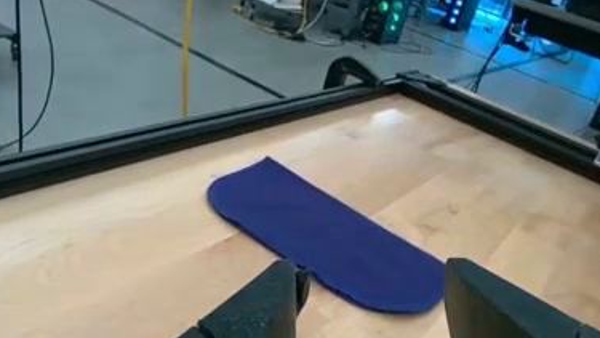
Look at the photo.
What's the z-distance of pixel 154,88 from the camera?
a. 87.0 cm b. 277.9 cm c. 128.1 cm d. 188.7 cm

b.

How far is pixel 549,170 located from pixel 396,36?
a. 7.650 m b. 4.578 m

b.

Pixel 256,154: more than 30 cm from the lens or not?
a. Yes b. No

a.

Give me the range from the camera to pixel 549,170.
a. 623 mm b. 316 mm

a.

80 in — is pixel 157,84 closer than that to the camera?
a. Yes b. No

b.

